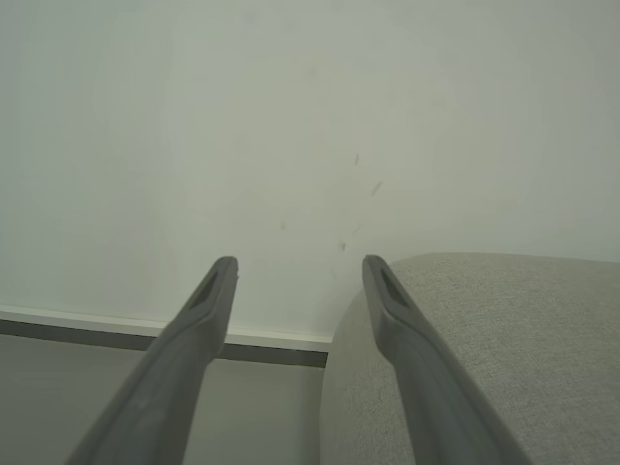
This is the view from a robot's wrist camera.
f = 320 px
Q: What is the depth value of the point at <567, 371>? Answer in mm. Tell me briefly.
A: Maybe 157 mm.
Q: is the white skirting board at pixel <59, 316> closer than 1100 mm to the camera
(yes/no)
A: yes
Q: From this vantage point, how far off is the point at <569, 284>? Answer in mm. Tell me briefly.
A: 236 mm.
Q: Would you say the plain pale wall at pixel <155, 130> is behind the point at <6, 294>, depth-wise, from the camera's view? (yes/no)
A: no
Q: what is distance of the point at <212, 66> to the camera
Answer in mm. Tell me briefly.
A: The point at <212, 66> sits about 368 mm away.
